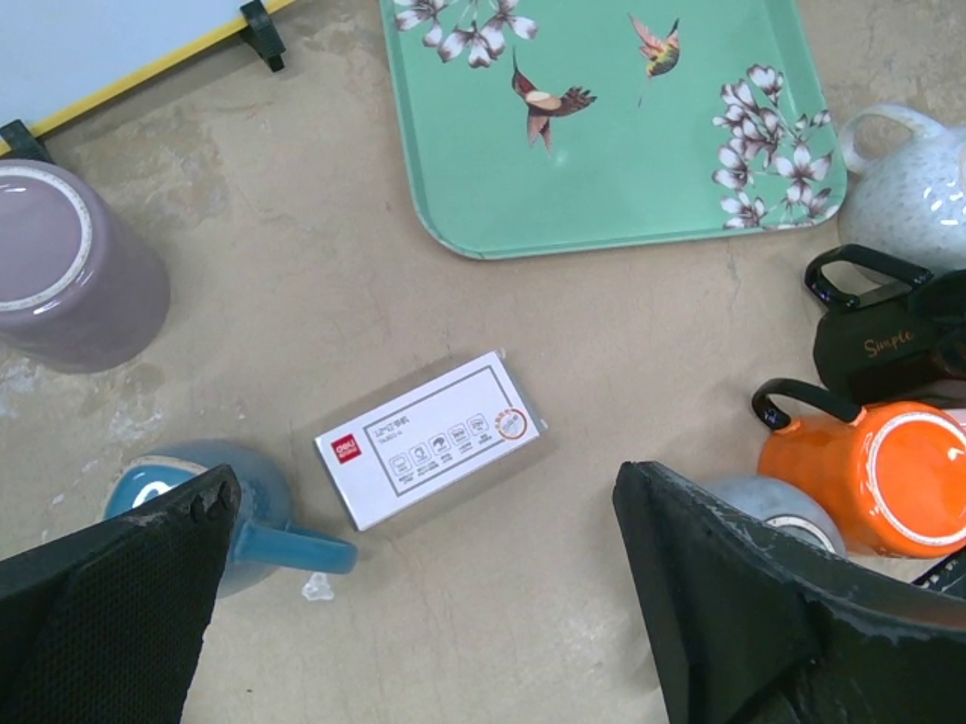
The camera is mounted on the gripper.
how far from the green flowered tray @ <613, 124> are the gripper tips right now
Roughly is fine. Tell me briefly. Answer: Around 37 cm, I'd say.
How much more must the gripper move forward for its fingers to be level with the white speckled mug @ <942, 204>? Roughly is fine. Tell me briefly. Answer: Approx. 25 cm.
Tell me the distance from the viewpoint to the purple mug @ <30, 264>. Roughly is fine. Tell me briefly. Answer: 29 cm from the camera.
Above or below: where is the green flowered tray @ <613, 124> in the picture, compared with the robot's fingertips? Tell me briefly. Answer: In the picture, the green flowered tray @ <613, 124> is above the robot's fingertips.
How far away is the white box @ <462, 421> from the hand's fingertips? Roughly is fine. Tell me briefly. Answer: That's about 21 cm.
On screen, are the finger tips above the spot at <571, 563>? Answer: Yes.
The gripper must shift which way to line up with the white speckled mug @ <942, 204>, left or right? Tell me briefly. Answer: I'm going with right.
